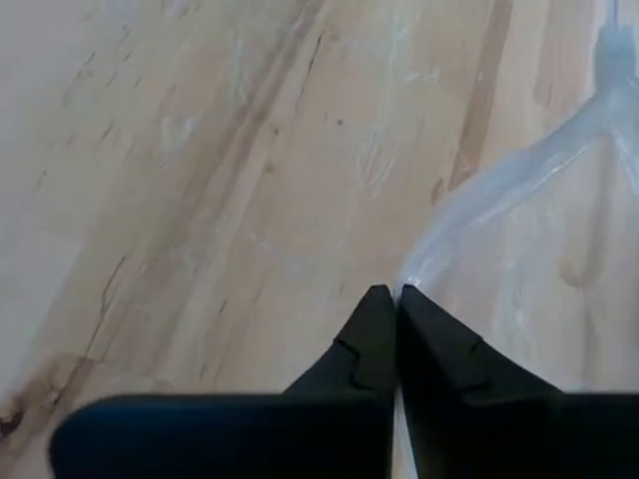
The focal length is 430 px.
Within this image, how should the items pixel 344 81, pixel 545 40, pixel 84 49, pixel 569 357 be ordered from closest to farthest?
pixel 84 49 < pixel 344 81 < pixel 569 357 < pixel 545 40

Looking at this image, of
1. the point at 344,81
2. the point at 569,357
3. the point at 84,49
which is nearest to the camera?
the point at 84,49

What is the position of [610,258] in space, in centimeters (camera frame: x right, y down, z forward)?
(18.3, 1.2, 25.6)

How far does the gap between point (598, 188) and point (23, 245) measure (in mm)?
300

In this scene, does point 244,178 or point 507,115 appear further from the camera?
point 507,115

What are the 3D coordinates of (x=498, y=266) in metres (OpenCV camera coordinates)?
(0.093, 0.014, 0.217)

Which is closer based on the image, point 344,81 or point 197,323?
point 197,323

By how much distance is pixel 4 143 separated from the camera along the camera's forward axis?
139mm

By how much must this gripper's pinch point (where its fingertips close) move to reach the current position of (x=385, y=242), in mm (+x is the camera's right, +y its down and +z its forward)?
(10, -17, 82)

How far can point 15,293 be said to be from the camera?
5.24 inches

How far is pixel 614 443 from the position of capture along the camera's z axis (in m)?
0.033

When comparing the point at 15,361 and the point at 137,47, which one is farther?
the point at 137,47

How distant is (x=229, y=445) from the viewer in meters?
0.035

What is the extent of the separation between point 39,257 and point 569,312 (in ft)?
0.813

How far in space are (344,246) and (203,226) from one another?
57 millimetres

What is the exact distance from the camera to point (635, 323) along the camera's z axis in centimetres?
25.6

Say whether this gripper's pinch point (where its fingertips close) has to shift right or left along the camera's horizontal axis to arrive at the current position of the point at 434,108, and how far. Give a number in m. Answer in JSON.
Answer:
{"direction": "right", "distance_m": 0.040}

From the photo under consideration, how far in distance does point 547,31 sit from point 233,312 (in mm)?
267

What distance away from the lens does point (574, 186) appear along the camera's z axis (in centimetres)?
25.5

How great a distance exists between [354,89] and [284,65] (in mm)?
34

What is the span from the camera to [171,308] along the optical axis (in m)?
0.149

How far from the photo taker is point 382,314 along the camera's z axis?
0.280ft

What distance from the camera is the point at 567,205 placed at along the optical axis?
0.249m

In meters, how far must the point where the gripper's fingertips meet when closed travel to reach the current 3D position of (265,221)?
0.076

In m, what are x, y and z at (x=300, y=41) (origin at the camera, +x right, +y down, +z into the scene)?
(-0.008, -0.087, 0.190)

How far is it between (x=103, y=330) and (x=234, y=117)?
89 mm

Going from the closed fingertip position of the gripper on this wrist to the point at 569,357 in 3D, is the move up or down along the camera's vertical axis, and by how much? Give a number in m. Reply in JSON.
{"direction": "down", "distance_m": 0.047}
